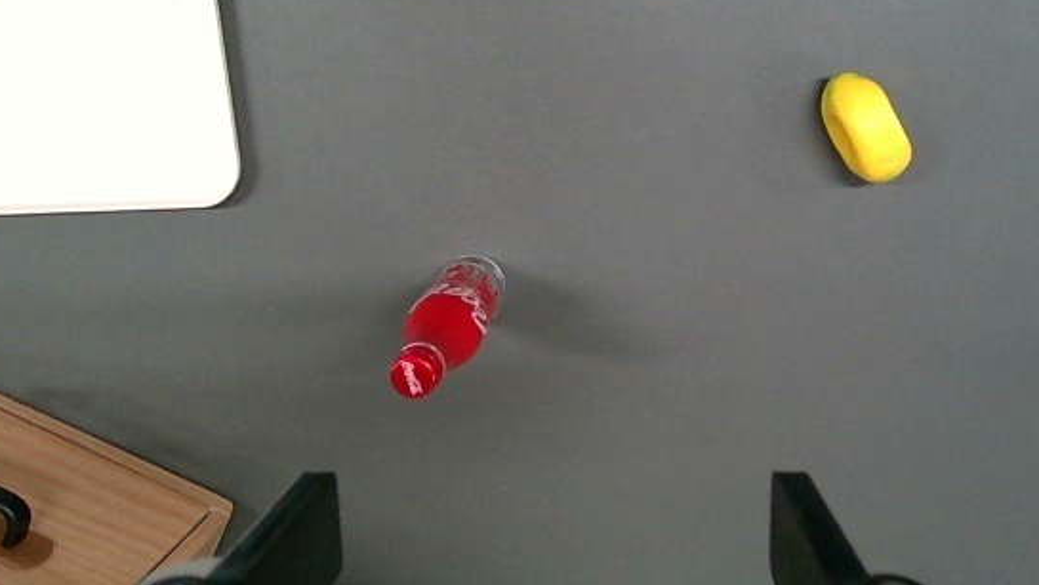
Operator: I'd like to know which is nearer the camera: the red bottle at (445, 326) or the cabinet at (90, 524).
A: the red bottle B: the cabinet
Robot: A: the red bottle
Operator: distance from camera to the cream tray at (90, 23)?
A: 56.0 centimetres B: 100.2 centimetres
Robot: A: 56.0 centimetres
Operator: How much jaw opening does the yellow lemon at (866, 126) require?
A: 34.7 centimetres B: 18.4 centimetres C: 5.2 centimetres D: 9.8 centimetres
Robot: C: 5.2 centimetres
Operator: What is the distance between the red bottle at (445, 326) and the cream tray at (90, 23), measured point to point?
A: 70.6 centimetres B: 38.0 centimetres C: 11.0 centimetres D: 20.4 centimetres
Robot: B: 38.0 centimetres
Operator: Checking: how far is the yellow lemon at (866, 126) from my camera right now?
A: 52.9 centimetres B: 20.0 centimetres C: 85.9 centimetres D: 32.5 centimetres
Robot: A: 52.9 centimetres
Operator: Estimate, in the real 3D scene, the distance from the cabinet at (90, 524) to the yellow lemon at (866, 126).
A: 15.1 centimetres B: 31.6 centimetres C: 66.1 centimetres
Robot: C: 66.1 centimetres
